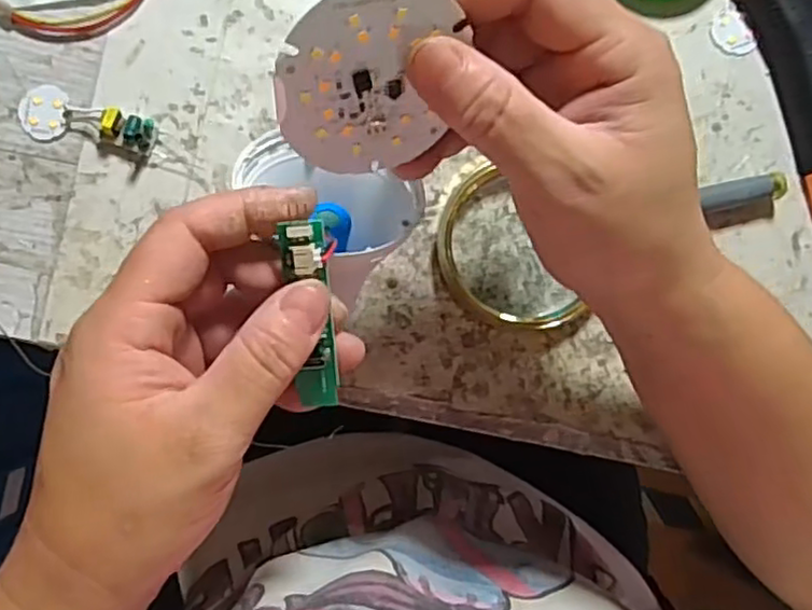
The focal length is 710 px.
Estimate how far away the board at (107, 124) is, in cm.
31.4
